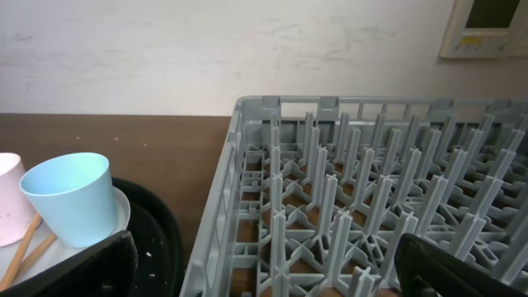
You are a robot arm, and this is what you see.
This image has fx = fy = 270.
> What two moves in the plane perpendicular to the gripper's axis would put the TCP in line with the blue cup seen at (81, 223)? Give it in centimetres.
18 cm left, 11 cm down.
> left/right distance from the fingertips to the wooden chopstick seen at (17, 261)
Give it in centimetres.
23 cm left.
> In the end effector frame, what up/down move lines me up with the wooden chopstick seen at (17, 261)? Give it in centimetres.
13 cm down.
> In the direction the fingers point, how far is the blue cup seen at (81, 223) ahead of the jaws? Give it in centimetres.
Approx. 14 cm.
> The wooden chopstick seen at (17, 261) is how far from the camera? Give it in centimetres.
Approx. 25 cm.
